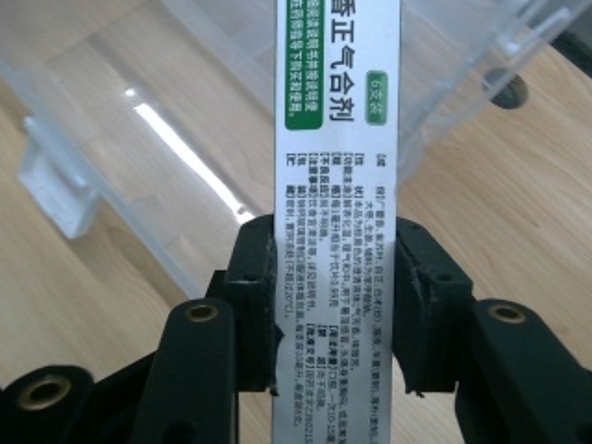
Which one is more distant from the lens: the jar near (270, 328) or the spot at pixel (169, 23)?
No jar in this image
